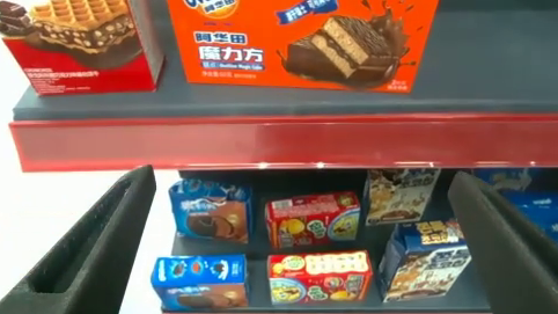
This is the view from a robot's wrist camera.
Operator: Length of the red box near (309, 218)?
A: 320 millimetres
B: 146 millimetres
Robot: B
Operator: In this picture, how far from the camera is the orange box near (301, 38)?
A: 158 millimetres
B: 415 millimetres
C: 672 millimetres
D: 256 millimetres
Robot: D
